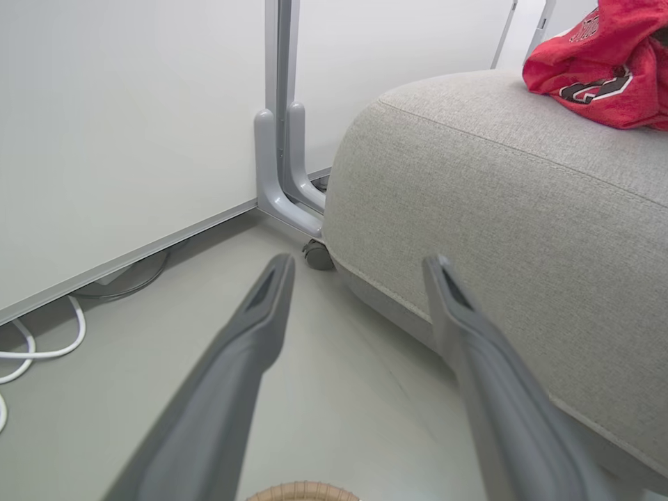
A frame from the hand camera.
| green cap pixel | green cap not visible |
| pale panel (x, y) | (65,139) |
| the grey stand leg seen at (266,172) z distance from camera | 63.4 centimeters |
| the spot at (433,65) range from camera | 92.6 centimeters |
